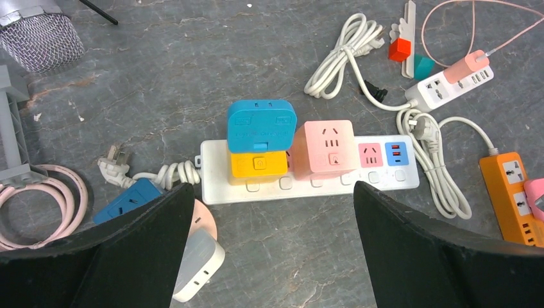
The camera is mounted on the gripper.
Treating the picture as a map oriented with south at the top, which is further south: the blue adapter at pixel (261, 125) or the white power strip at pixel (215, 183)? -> the blue adapter
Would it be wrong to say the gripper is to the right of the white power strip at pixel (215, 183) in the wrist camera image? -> no
